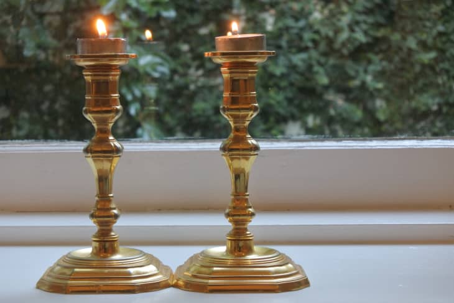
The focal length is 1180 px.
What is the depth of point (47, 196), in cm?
119.4
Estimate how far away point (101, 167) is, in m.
0.942
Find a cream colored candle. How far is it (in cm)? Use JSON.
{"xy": [101, 43], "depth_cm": 91.4}
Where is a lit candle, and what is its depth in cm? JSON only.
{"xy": [240, 41], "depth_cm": 90.9}
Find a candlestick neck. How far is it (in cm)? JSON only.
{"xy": [104, 149], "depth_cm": 93.6}
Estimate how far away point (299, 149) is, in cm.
119.3
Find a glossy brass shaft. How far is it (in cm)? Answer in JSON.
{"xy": [239, 149], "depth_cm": 93.5}
